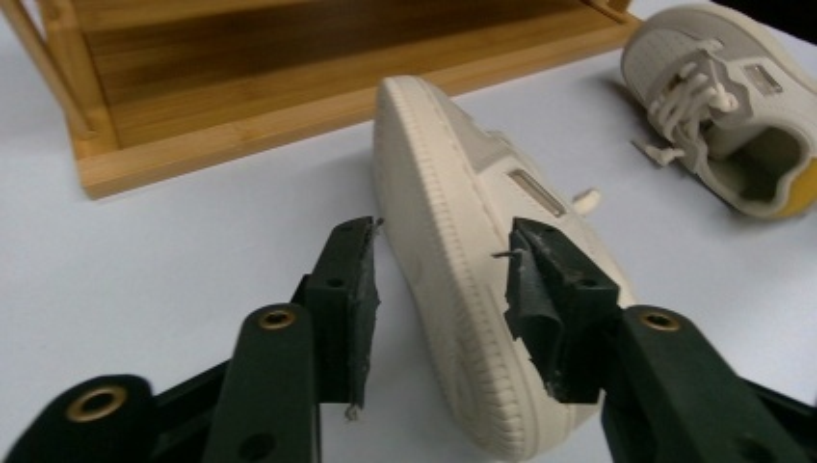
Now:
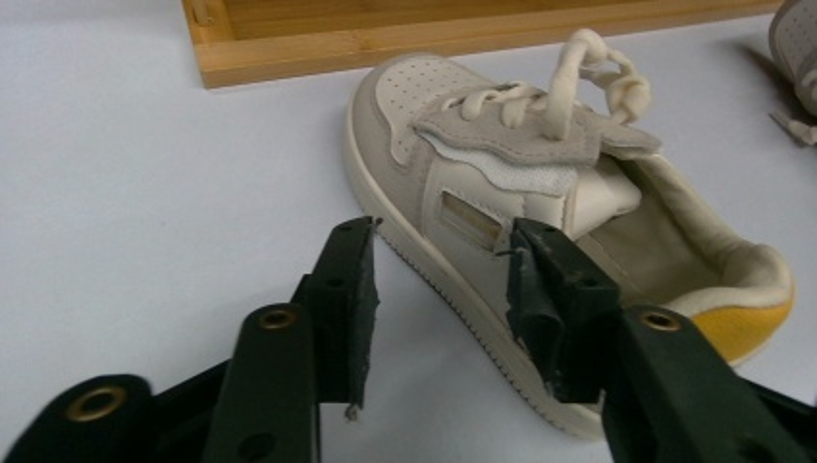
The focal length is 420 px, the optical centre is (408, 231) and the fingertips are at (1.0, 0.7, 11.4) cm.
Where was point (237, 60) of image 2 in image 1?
[120, 170]
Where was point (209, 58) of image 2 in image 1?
[91, 172]
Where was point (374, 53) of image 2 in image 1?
[256, 141]
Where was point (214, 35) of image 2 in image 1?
[98, 146]
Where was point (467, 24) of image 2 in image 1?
[345, 98]
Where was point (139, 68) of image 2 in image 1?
[22, 190]
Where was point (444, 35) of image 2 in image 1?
[323, 113]
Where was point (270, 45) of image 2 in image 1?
[153, 149]
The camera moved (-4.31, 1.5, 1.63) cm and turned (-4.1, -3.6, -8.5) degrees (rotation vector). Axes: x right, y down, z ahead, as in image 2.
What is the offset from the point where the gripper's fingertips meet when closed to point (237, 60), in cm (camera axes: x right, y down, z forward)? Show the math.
Same point in image 1: (120, 170)
Lens distortion: small
With the camera's turn undone = (120, 170) rotated by (4.1, 3.6, 8.5) degrees = (167, 103)
Shift in x = 167 − 237 = -70 px
Pixels from centre = 167 − 408 = -241 px
Depth = (focal length × move right − pixels from centre × move ahead) / shift = (420 × (-4.31) − (-241) × 1.63) / (-70) = (-1810.2 − (-392.83)) / (-70) = -1417.37 / (-70) = 20.2 cm
Right of the camera = (x − centre x) × depth / focal length = (237 − 408) × 20.2 / 420 = -8.2 cm
Down from the camera = (y − centre y) × depth / focal length = (60 − 231) × 20.2 / 420 = -8.2 cm
Offset = (right, down, depth) − fingertips = (-8.2, -8.2, 20.2) − (1.0, 0.7, 11.4) = (-9.2, -8.9, 8.8) cm
Between the fingers? no
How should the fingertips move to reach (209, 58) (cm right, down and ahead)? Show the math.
Same point in image 1: (91, 172)
Lens distortion: small
With the camera's turn undone = (91, 172) rotated by (4.1, 3.6, 8.5) degrees = (140, 101)
Shift in x = 140 − 209 = -69 px
Pixels from centre = 140 − 408 = -268 px
Depth = (focal length × move right − pixels from centre × move ahead) / shift = (420 × (-4.31) − (-268) × 1.63) / (-69) = (-1810.2 − (-436.84)) / (-69) = -1373.36 / (-69) = 19.9 cm
Right of the camera ≈ -9.6 cm
Down from the camera ≈ -8.3 cm
Offset = (right, down, depth) − fingertips = (-9.6, -8.3, 19.9) − (1.0, 0.7, 11.4) = (-10.6, -9.0, 8.5) cm
Between the fingers? no
